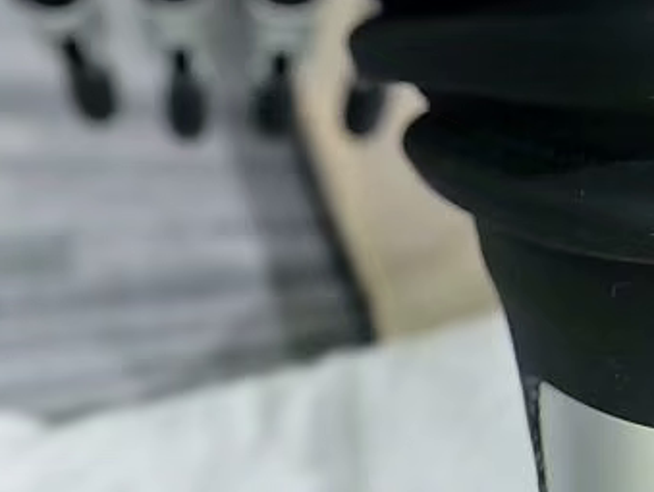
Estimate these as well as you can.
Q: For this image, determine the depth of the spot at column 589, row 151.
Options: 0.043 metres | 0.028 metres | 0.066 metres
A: 0.066 metres
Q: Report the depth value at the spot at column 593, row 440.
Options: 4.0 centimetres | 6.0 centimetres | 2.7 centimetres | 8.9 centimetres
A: 8.9 centimetres
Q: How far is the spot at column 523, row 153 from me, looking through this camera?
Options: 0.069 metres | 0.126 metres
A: 0.069 metres
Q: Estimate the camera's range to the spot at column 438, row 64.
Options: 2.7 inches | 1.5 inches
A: 2.7 inches
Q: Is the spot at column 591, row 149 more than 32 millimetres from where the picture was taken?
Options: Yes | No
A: Yes
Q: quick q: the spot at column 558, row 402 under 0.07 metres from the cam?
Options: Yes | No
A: No
